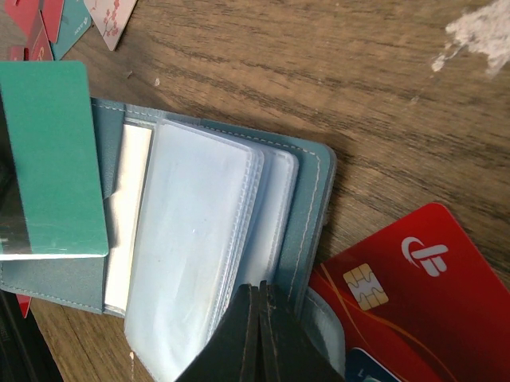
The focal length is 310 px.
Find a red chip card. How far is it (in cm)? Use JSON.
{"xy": [417, 298], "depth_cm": 7.5}
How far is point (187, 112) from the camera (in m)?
0.129
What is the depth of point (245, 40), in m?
0.109
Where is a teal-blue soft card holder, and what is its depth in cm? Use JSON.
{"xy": [75, 284], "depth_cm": 14.8}
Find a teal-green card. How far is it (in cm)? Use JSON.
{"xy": [52, 212], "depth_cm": 13.6}
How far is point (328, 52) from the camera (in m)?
0.090
